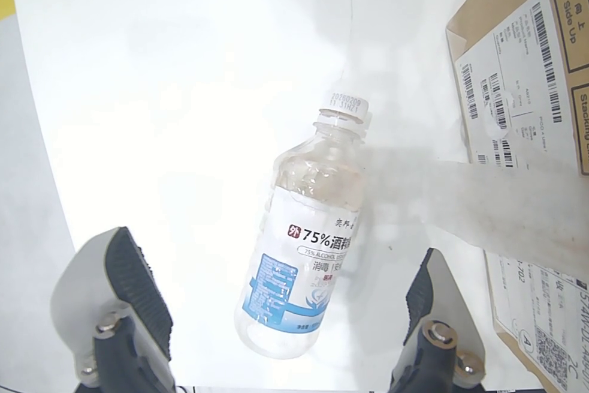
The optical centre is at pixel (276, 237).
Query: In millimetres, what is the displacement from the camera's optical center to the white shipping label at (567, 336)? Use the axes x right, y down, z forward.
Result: (143, 49, 133)
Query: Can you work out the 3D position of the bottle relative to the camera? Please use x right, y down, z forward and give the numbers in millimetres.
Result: (16, -8, 170)
